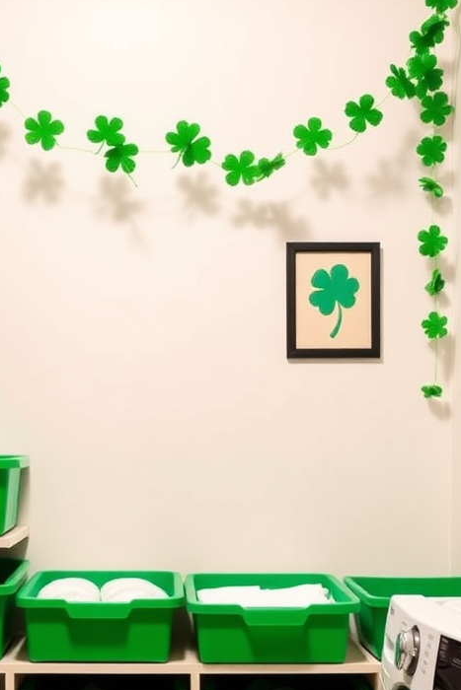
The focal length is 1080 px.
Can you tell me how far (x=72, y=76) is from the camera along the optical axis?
9.51 ft

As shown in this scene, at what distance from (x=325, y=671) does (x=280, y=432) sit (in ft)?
2.37

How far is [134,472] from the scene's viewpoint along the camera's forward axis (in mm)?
2798

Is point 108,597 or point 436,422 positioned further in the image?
point 436,422

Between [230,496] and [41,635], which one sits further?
[230,496]

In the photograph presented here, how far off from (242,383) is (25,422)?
57 centimetres

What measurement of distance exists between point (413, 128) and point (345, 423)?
787mm

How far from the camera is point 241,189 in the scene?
2.89 meters

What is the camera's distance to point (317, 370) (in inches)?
112

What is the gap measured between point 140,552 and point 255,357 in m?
0.59

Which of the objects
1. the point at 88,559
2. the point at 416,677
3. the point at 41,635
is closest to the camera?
the point at 416,677

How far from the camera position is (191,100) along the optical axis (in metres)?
2.91

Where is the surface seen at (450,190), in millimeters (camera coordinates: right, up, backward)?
(573, 395, -2919)

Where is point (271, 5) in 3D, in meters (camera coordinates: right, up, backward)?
(0.10, 0.87, -2.94)

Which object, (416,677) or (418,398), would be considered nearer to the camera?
(416,677)

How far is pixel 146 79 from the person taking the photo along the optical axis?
291cm

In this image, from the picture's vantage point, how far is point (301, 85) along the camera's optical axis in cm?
293

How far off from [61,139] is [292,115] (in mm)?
601

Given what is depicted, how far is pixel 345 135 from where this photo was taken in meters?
2.92

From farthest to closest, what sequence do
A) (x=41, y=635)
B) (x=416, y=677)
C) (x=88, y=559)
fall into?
1. (x=88, y=559)
2. (x=41, y=635)
3. (x=416, y=677)

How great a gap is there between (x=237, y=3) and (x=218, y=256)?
2.14ft

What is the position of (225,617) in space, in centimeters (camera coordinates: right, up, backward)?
(-1, -59, -230)

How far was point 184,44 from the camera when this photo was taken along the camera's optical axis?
2.92 meters
